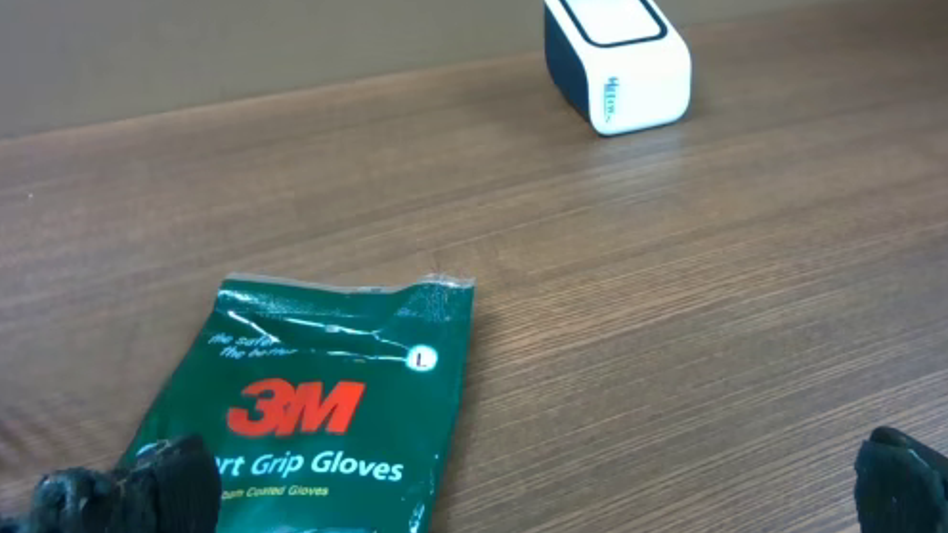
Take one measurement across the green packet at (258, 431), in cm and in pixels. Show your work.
Physical size ≈ 13.6 cm
Opposite edges: (138, 430), (450, 433)
Size in pixels = √((450 - 138)² + (433 - 430)²) = 312 px
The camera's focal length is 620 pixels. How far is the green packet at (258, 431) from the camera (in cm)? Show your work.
Depth = focal length · physical size / size in pixels = 620 · 13.6 / 312 = 27.0 cm
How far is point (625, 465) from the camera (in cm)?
26.2
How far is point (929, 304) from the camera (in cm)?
33.5
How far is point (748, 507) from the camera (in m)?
0.247
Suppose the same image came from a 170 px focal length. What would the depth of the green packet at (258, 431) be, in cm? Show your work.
Depth = focal length · physical size / size in pixels = 170 · 13.6 / 312 = 7.4 cm
